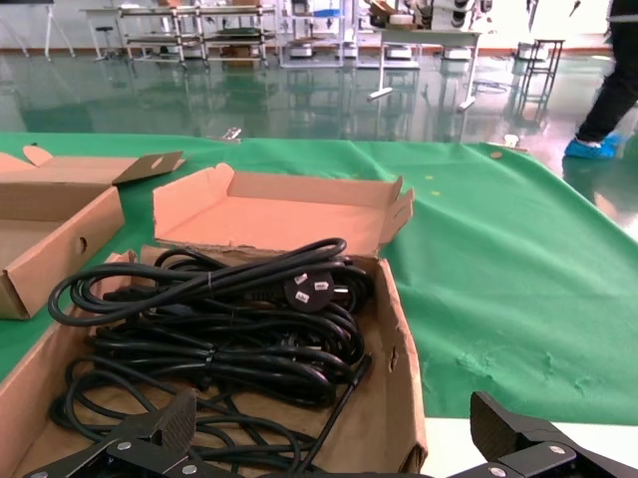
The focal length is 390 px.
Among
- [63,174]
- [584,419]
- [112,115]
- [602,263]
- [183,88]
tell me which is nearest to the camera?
[584,419]

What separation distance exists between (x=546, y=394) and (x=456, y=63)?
15.165 feet

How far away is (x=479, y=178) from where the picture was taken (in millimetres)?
579

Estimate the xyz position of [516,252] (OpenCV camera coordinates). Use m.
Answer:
(0.212, 0.013, 0.421)

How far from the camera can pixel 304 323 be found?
0.952 ft

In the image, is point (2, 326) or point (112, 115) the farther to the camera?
point (112, 115)

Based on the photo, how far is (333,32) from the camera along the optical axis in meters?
4.38

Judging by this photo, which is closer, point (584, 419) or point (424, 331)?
point (584, 419)

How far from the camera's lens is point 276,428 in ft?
0.81

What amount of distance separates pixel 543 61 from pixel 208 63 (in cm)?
352.7

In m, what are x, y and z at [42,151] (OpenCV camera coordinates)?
(-0.473, -0.151, 0.655)

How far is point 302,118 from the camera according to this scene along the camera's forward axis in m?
2.98

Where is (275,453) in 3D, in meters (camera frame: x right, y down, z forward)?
(-0.027, 0.126, 0.230)

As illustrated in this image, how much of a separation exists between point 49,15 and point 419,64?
4197 millimetres

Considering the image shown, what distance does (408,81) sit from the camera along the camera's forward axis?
147.81 inches

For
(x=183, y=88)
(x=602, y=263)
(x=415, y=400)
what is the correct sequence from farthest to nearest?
(x=183, y=88), (x=602, y=263), (x=415, y=400)

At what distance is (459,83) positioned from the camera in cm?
362.7

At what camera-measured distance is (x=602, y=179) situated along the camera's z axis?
2.13 metres

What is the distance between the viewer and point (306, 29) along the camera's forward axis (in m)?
4.38

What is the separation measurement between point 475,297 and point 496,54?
4.71 metres

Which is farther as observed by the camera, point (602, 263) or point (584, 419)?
point (602, 263)

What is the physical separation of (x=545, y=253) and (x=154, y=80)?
14.458 ft

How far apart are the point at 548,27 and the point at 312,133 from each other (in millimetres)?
2748
